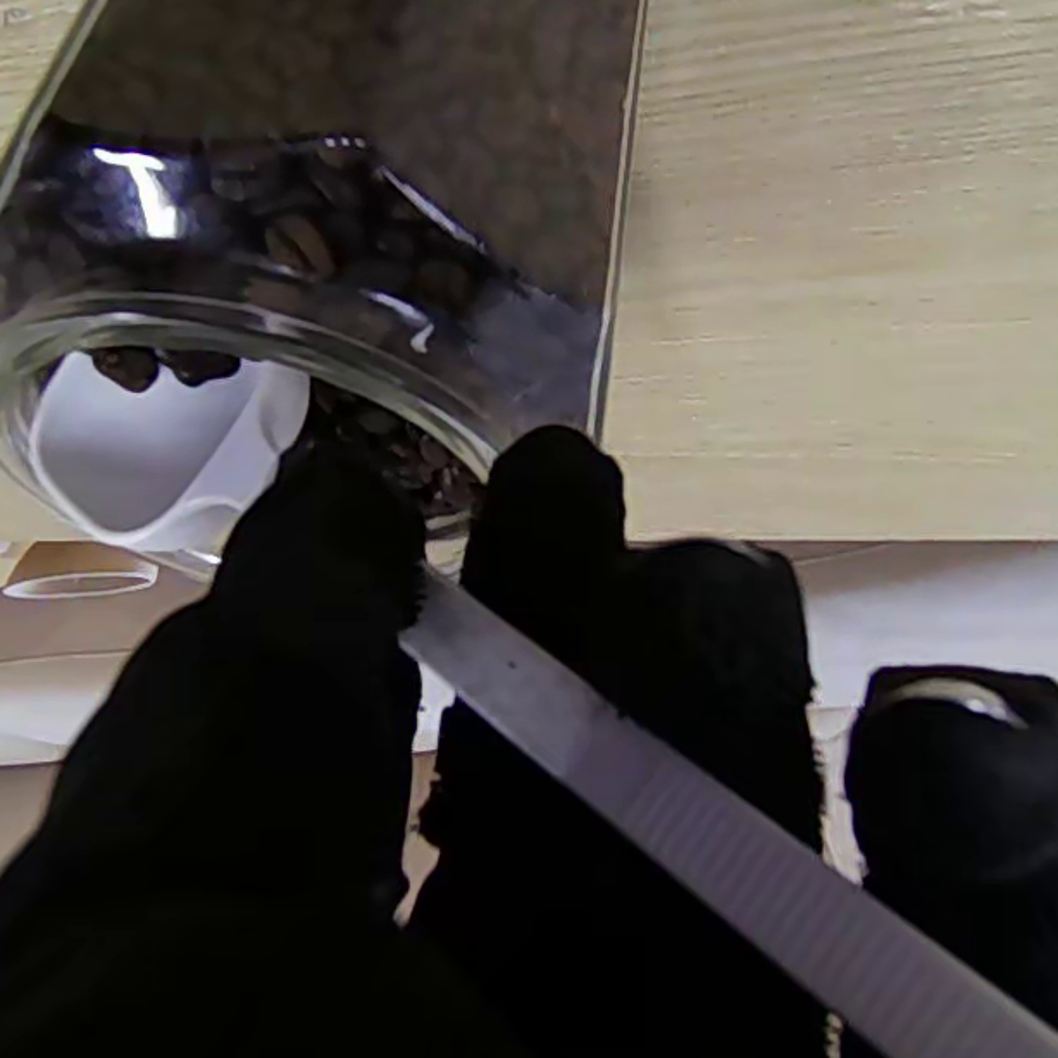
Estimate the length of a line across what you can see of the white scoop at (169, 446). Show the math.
Real span ≈ 2.5 cm
Endpoints: (165, 549), (172, 374)
Span in pixels = √((172 - 165)² + (549 - 374)²) = 175 px
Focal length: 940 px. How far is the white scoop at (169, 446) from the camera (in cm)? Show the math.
Distance from the camera = focal length · real span / span in pixels = 940 · 2.5 / 175 = 13.4 cm
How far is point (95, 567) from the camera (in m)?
0.63
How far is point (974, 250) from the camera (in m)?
0.27
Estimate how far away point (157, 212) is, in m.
0.13
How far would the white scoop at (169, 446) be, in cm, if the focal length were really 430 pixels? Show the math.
Distance from the camera = focal length · real span / span in pixels = 430 · 2.5 / 175 = 6.1 cm
